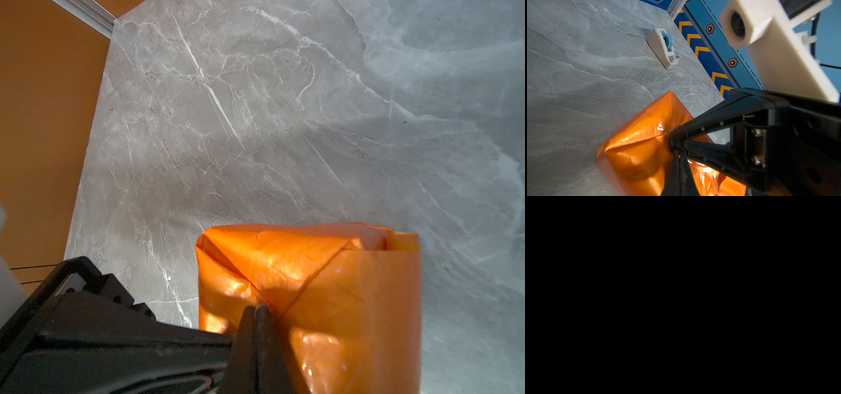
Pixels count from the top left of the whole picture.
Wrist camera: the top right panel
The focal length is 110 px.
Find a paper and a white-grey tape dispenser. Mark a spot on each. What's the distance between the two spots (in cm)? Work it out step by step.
Paper: at (642, 152), depth ≈ 8.2 cm
White-grey tape dispenser: at (664, 47), depth ≈ 33.7 cm
Offset across the image ≈ 17.9 cm
Depth offset = 33.7 − 8.2 = 25.5 cm
Straight-line distance = √(offset across the image² + depth offset²) = √(17.9² + 25.5²) = 31.2 cm
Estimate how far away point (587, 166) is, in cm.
15.2
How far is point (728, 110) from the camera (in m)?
0.088
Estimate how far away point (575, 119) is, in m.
0.166
